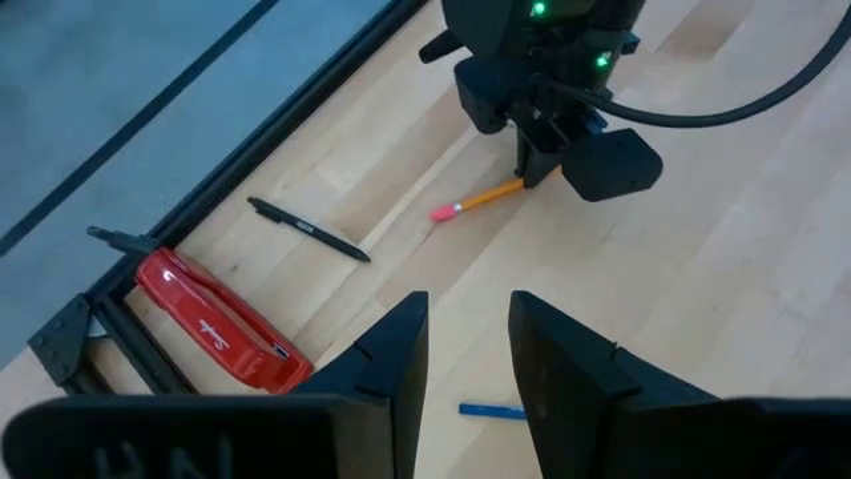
Along where the gripper points, the separation between its tips and the black pen at (309, 230) is 11.7 in.
I can touch the blue stick at (492, 411) with my fingertips by moving 1.5 in right, 7.3 in down and 7.0 in forward.
To line up with the black pen at (309, 230), the gripper must shift left.
